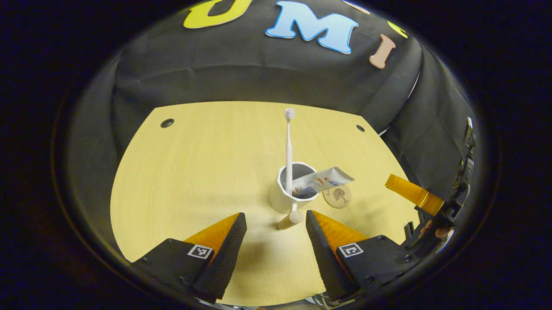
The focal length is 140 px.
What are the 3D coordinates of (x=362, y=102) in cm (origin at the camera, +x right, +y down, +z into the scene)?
(54.0, -39.5, 67.8)

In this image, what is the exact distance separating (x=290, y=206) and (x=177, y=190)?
270mm

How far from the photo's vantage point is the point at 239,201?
0.281 m

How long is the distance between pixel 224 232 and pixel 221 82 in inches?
26.16

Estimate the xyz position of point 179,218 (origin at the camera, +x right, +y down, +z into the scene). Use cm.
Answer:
(-21.1, 14.9, 21.7)

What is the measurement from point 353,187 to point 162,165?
0.569 meters

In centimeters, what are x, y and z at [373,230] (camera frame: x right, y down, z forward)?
(27.1, 23.2, 26.2)

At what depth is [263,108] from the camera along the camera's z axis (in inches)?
23.08

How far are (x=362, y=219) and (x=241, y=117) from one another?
22.39 inches

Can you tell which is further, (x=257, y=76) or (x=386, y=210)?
(x=257, y=76)

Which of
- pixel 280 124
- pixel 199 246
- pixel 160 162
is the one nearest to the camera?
pixel 199 246

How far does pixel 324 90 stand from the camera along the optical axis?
24.19 inches

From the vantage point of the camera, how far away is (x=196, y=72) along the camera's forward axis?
0.439 meters

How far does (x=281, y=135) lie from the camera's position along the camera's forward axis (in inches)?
18.54

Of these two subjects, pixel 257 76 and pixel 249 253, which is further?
pixel 257 76

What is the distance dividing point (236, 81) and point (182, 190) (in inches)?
21.95

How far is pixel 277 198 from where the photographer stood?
0.788 ft

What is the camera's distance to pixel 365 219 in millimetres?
287

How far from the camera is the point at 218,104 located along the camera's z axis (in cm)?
55.2

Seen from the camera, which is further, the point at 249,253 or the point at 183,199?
the point at 183,199

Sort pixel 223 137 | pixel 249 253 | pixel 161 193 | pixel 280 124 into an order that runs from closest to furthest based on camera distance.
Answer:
pixel 249 253
pixel 161 193
pixel 223 137
pixel 280 124

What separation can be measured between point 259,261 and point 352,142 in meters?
0.574

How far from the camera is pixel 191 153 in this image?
1.151 feet
